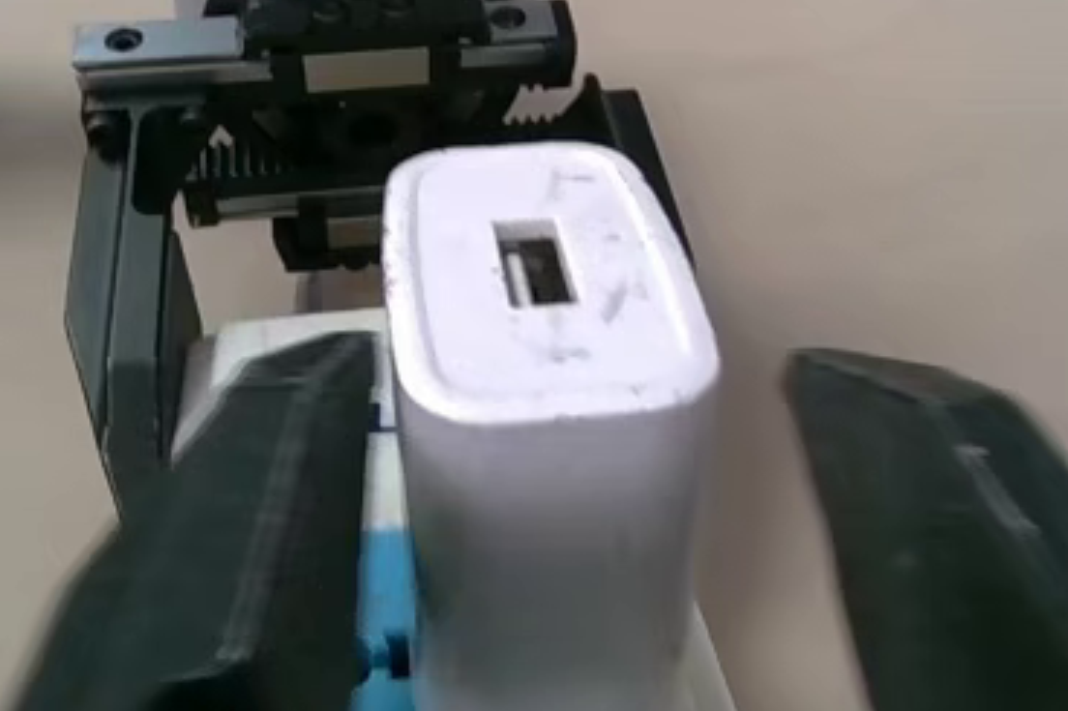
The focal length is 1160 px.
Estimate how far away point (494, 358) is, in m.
0.082
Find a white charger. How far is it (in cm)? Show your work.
Location: (555, 367)
Opposite edges: (408, 491), (706, 469)
Size in the image = √((706 - 408)² + (491 - 469)²) = 299 px
Actual size ≈ 2.2 cm
Depth = focal length · actual size / size in the image = 1160 · 2.2 / 299 = 8.5 cm
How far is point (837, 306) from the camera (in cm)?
21.5
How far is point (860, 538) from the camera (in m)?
0.086
